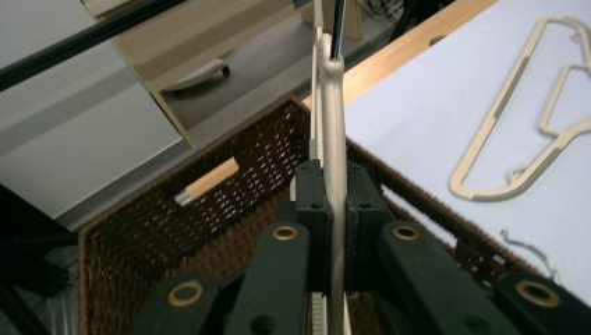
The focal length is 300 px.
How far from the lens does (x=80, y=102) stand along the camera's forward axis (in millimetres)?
1147

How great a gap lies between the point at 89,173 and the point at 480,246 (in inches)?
59.04

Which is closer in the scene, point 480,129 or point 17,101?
point 480,129

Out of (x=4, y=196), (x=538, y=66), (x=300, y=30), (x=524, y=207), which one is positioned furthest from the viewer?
(x=300, y=30)

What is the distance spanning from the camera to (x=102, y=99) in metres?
1.19

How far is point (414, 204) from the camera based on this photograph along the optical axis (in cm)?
23.7

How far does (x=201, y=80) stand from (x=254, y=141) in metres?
1.64

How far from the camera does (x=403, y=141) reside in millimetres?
419

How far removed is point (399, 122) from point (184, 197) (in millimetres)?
313

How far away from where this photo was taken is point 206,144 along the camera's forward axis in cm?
150.5

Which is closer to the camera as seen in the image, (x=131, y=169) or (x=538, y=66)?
(x=538, y=66)

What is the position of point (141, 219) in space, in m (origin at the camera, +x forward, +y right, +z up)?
(0.320, -0.164, -0.055)

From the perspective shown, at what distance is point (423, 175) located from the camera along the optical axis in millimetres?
375

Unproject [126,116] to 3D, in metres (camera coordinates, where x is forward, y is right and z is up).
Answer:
(1.266, -0.715, 0.215)

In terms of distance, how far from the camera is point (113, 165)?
1.34 metres

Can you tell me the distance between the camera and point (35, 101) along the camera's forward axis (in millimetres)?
1069

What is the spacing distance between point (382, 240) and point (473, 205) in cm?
31.7

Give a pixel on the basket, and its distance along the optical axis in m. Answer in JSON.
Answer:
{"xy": [140, 231], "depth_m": 0.326}
